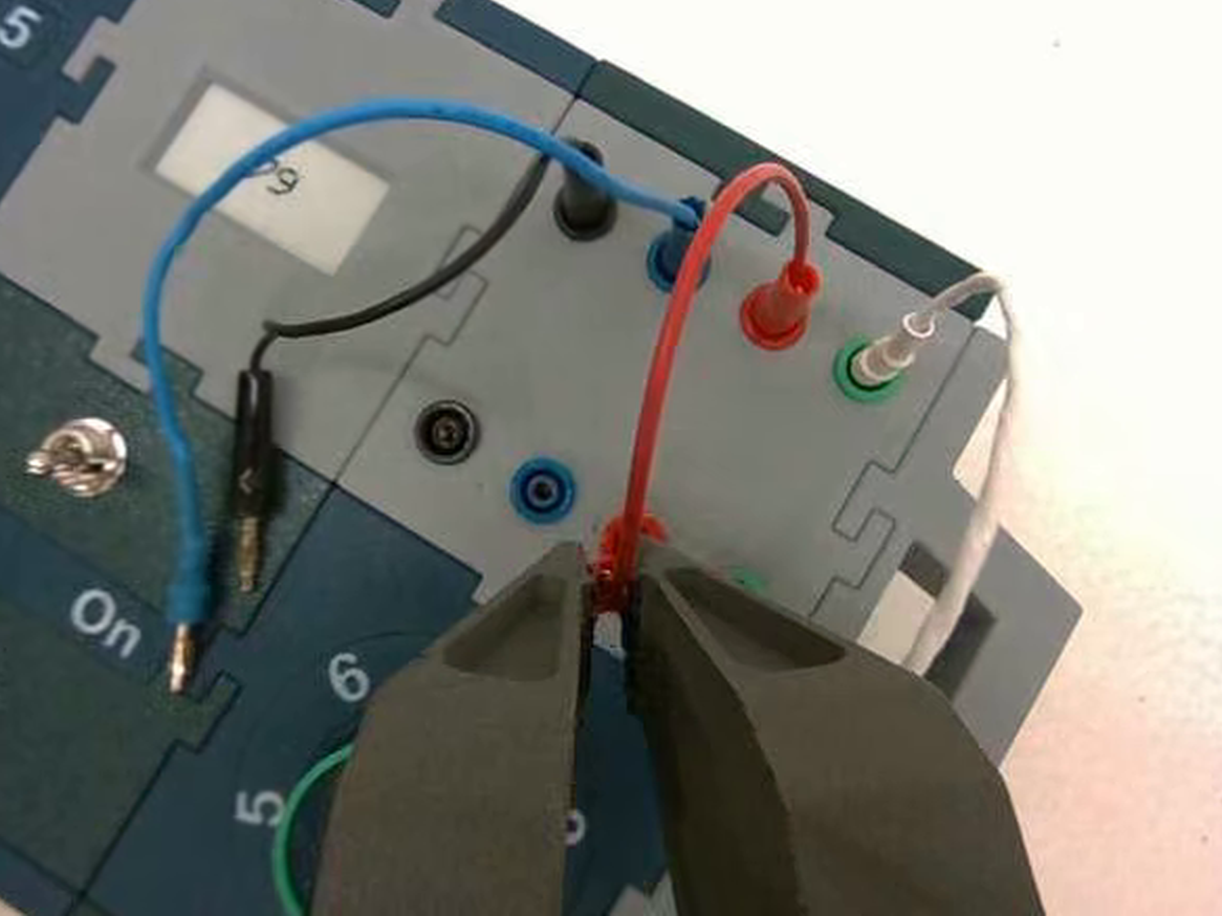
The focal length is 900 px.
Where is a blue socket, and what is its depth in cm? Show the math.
Pixel: (541, 487)
Opposite edges: (542, 458), (542, 525)
Size in the image = 525 − 458 = 67 px
Physical size ≈ 1.4 cm
Depth = focal length × physical size / size in the image = 900 × 1.4 / 67 = 18.8 cm
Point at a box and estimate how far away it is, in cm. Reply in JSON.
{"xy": [302, 248], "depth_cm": 19.6}
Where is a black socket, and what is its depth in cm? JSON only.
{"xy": [453, 428], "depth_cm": 18.8}
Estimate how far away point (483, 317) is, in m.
0.19
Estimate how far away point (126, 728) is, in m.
0.19
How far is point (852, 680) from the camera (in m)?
0.09
